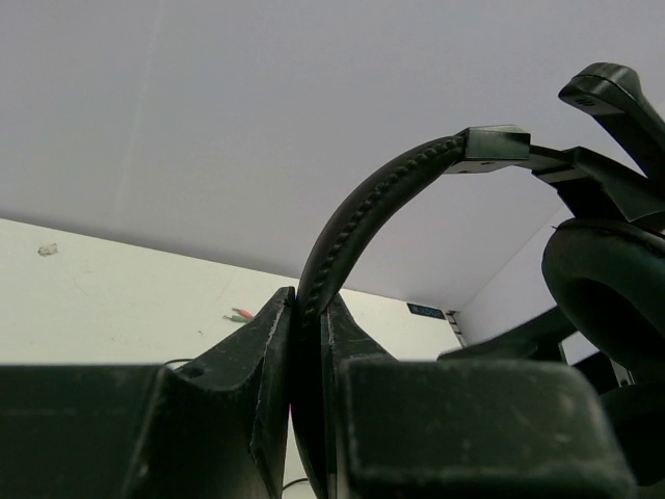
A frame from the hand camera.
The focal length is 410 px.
Query: How far is the headband at column 364, row 207 from me, looking through this camera? Give it in millimetres. A rough figure will do.
Result: Approximately 125 millimeters.
Query: How far away from the viewer does pixel column 166, row 305 sit? Give it in millimetres. A rough figure will do.
Result: 652 millimeters or so.
Query: Could you estimate how far pixel column 579, row 379 is from the camera? Give it in millimetres. A rough figure will do.
Result: Its depth is about 35 millimeters.
